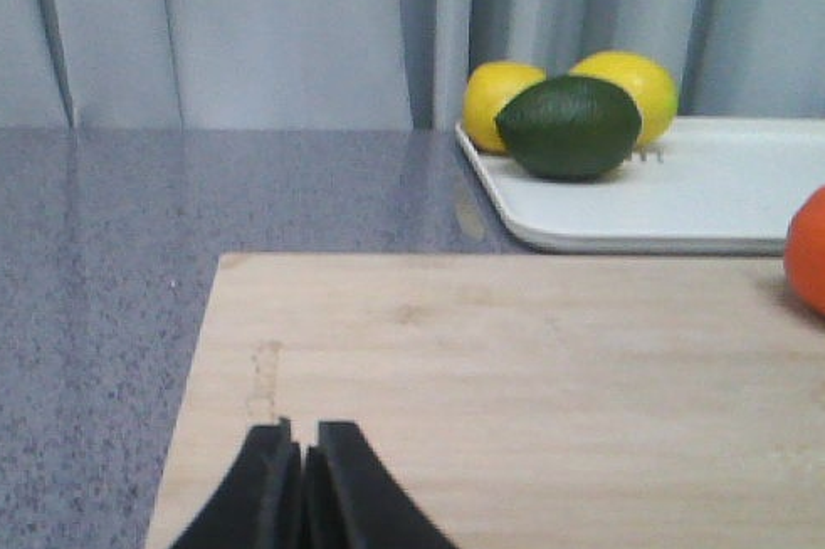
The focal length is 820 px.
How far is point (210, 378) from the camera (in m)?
0.278
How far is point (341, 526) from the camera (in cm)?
9.1
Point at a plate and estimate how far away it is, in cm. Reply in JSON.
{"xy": [716, 188], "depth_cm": 52.6}
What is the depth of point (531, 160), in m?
0.524
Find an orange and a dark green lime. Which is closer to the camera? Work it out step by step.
Orange: pixel (810, 259), depth ≈ 31.6 cm
Dark green lime: pixel (567, 128), depth ≈ 50.3 cm
Compare the depths: 31.6 < 50.3
Closer: orange
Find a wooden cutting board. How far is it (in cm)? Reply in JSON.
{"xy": [612, 427], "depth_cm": 25.3}
